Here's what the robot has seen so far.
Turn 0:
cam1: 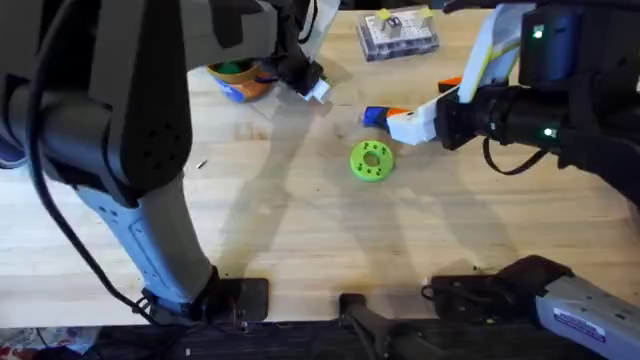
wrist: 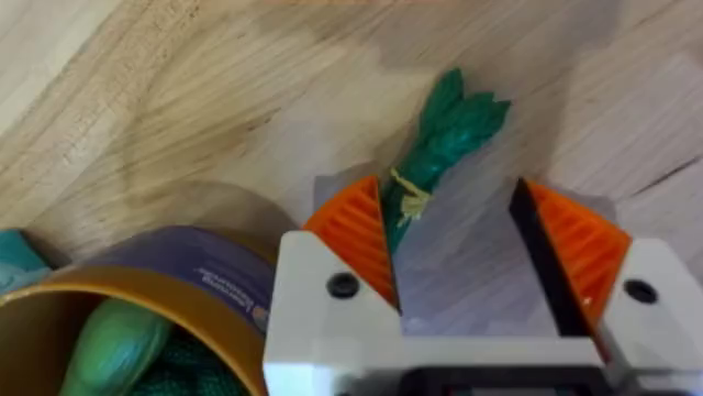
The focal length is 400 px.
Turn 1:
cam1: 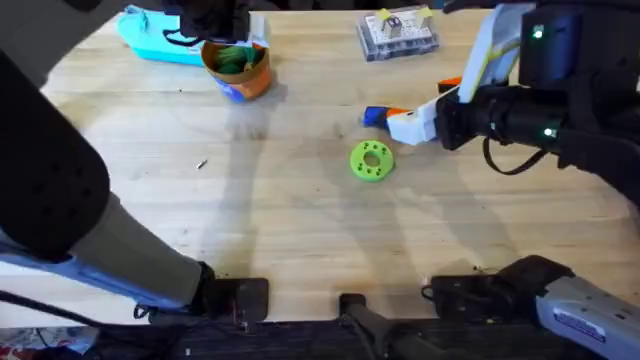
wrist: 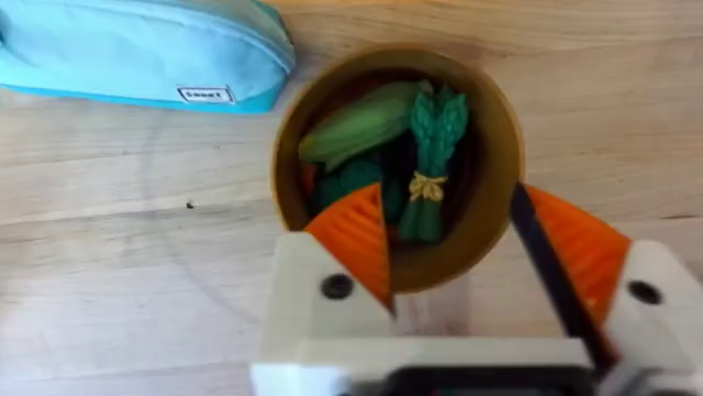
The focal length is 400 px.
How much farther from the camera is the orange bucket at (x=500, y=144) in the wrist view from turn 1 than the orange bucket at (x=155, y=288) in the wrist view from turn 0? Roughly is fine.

11 cm

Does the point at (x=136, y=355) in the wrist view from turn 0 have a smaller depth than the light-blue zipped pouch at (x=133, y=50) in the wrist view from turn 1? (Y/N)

Y

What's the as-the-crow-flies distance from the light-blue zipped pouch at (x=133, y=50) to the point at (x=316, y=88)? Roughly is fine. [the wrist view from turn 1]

roughly 11 cm

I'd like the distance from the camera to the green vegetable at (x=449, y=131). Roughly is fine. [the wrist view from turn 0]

roughly 18 cm

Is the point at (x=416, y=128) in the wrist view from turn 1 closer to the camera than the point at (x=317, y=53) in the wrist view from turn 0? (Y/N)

N

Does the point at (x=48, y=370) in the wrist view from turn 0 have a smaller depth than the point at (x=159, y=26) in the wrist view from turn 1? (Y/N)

Y

